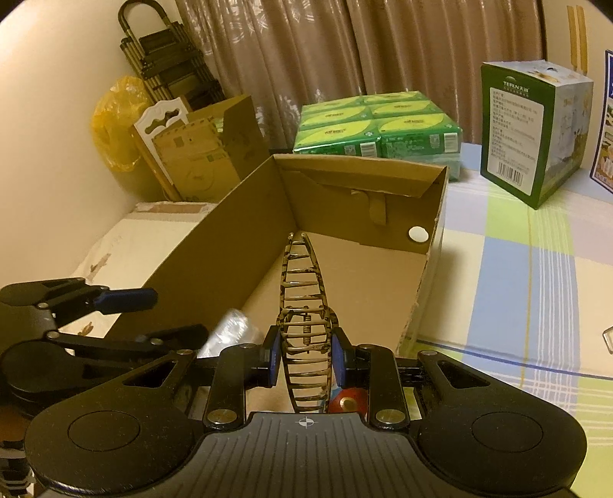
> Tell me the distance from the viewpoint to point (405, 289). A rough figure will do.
0.31 metres
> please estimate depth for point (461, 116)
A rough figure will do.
1.07 metres
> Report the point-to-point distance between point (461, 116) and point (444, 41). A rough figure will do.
0.37 metres
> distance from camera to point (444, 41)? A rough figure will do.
0.85 metres
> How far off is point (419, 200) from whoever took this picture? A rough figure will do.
0.28 metres
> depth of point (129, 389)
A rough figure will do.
0.06 metres
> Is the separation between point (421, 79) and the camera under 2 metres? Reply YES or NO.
YES
